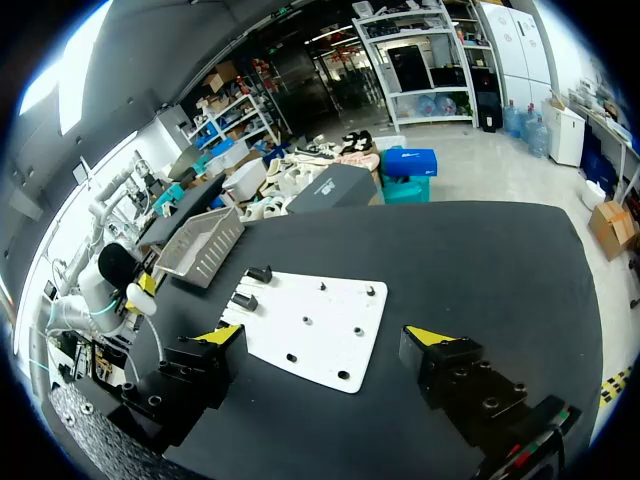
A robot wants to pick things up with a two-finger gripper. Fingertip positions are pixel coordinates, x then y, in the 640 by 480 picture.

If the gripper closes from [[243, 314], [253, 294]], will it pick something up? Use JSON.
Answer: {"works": true}

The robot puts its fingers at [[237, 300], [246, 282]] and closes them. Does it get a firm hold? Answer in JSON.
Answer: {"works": false, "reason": "finger_hits_object"}

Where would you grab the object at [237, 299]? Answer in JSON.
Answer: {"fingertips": [[248, 316], [249, 293]]}

